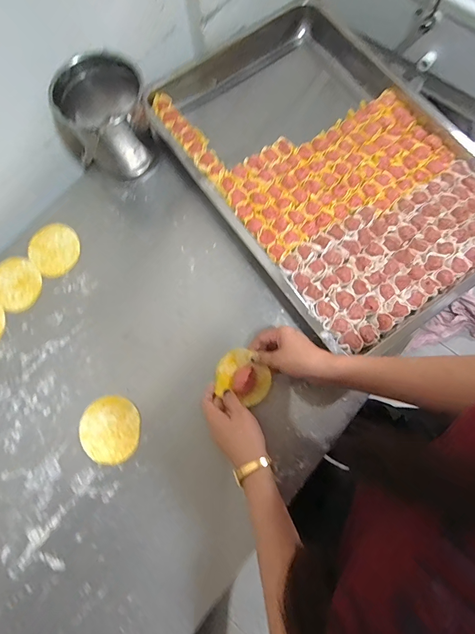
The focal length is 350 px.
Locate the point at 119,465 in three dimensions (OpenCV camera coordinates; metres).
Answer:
(-0.167, 0.209, 0.495)

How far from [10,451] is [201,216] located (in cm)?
45.6

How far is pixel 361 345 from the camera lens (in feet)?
1.633

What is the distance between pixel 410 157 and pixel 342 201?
136 mm

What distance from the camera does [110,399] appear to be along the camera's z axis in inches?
20.16

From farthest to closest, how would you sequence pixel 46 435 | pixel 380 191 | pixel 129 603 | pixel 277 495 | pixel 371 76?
pixel 371 76 → pixel 380 191 → pixel 46 435 → pixel 129 603 → pixel 277 495

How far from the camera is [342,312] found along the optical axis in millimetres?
511

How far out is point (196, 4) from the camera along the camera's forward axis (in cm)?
60.6

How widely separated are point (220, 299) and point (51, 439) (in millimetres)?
319

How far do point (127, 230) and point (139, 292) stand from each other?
113 mm

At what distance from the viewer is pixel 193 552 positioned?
0.468 m

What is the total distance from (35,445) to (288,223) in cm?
50.0

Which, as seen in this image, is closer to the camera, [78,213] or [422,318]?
[422,318]

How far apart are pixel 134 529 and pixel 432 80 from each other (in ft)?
3.124

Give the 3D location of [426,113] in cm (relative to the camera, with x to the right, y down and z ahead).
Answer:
(31.5, -34.1, 58.7)

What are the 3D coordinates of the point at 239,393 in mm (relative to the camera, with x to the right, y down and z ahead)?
(2, 105, 485)

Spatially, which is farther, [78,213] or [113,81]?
[78,213]

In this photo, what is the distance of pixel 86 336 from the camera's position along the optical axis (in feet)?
1.764

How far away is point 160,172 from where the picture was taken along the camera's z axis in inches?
24.24

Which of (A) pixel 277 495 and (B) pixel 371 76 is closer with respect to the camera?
(A) pixel 277 495

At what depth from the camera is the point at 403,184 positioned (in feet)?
1.835

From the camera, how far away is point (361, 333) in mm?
501

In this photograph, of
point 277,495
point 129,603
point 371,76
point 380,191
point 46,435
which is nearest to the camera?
point 277,495
